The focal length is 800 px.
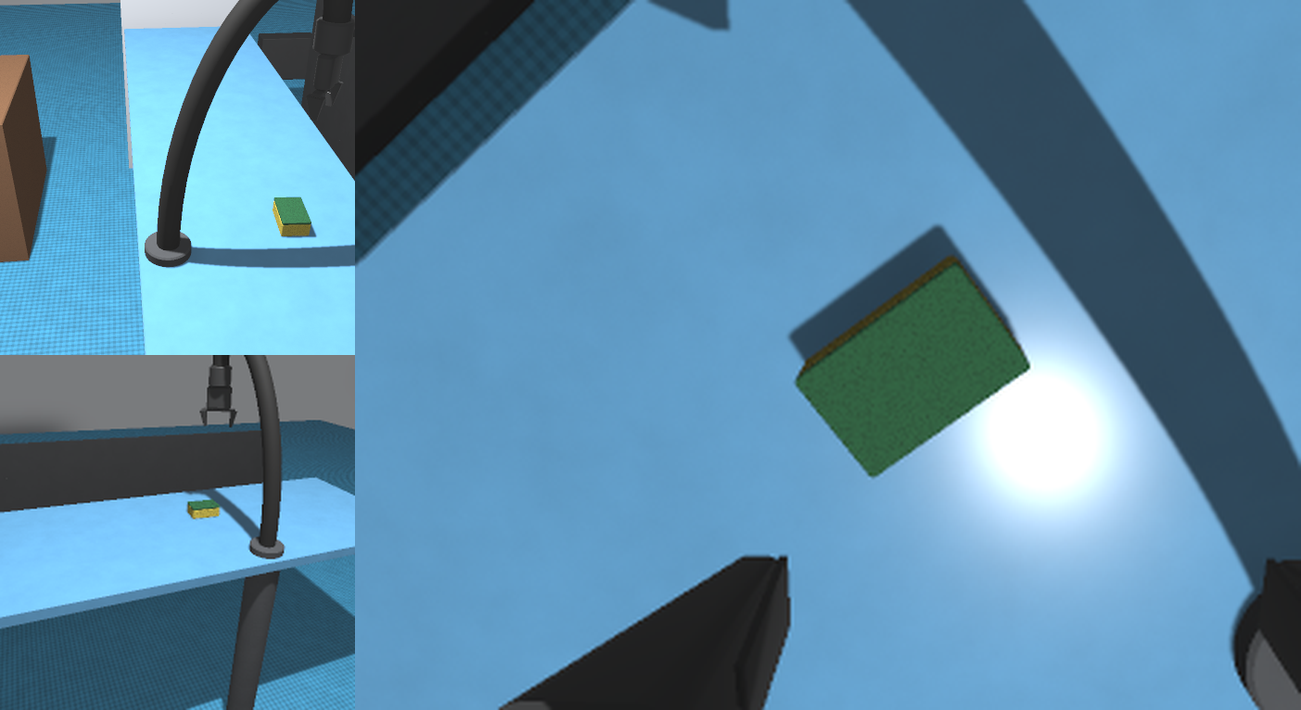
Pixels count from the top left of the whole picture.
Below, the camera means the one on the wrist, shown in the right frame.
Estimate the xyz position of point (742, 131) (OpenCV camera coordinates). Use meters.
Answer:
(-0.035, -0.100, 0.365)

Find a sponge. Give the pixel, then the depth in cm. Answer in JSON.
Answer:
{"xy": [913, 367], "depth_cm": 34.5}

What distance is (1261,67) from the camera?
13.00 inches

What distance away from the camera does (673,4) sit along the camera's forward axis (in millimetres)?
356

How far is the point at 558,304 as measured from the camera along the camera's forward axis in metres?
0.395

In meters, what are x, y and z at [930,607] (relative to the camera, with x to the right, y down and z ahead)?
(0.056, 0.132, 0.411)

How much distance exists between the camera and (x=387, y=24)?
87.7 centimetres

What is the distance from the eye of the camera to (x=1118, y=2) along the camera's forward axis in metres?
0.332

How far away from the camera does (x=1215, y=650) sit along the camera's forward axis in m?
0.399

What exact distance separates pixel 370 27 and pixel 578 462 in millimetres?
668

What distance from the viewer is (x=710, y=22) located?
0.356m

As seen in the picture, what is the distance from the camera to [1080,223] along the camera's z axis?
35.6cm
